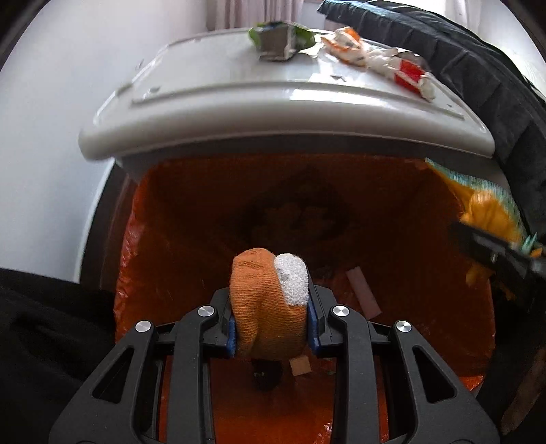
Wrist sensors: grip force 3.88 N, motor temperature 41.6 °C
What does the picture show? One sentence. A black gripper holds an orange and white item over a reddish-orange open container, with a white surface carrying colourful wrappers behind it.
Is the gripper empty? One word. No
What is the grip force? The grip force is 3.88 N.
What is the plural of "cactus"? Cacti or cactuses
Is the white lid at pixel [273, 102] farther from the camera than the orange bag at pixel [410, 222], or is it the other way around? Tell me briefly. The orange bag is the more distant one.
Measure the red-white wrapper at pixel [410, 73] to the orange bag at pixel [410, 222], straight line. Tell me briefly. Straight line: 0.224 m.
